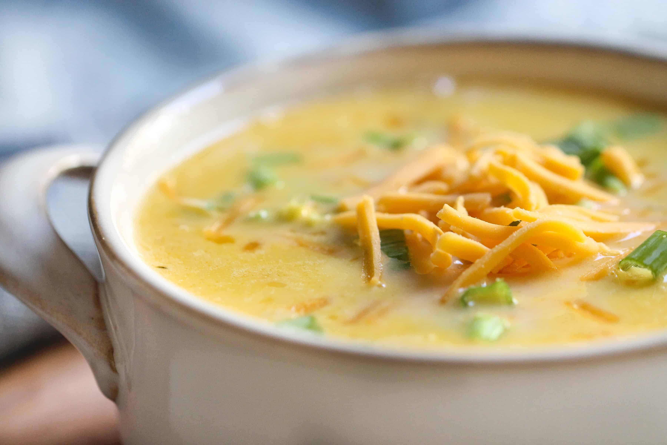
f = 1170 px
Q1. I need the length of the shredded cheddar cheese at (487, 223). No need to be exact. Spell it out.
A1. fifty-one millimetres

Q2. Can you tell how far the shredded cheddar cheese at (487, 223) is from the camera? No need to be exact. Spell it out.
A2. one hundred seventy-seven millimetres

Q3. Need depth of the chopped green onion at (585, 141) from the camera. No need to be exact. Spell it out.
A3. two hundred twenty-four millimetres

